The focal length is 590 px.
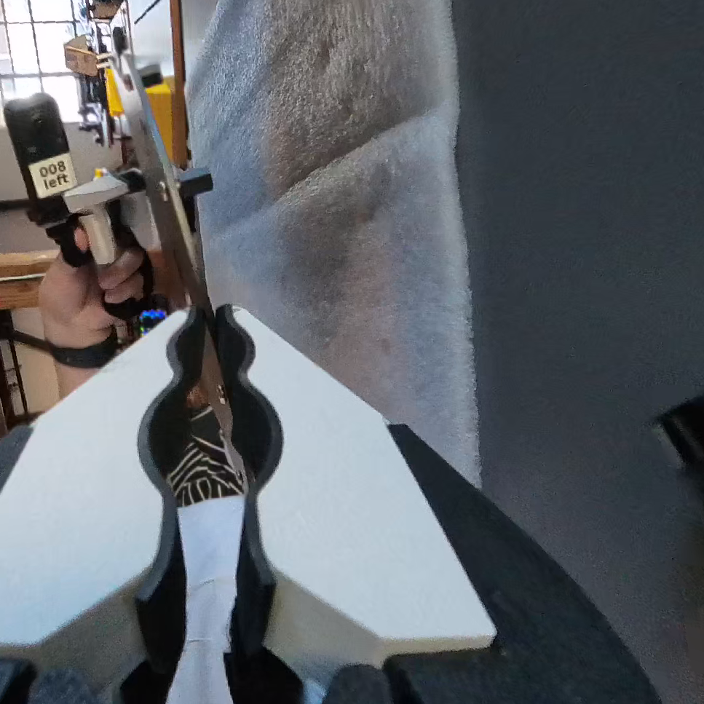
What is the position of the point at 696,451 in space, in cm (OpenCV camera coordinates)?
(4.3, 1.3, 9.0)

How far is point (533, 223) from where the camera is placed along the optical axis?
12.9 centimetres

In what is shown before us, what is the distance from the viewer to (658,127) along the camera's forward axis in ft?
0.339

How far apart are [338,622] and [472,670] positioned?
0.014m

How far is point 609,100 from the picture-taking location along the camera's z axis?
11.0cm

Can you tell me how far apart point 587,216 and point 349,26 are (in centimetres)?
10.5

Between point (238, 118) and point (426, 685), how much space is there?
0.284 meters

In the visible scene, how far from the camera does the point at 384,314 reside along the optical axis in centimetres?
18.3

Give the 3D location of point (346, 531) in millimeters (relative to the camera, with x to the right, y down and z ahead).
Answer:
(-2, 24, 78)

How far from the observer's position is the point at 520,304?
13.5 centimetres

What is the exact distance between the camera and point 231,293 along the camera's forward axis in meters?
0.341

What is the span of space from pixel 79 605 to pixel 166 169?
0.118 meters

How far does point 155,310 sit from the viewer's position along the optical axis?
0.540m

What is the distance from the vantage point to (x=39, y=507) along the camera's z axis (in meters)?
0.072

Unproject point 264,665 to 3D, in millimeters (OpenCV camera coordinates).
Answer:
(-40, 137, 251)

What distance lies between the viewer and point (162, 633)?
0.230 ft
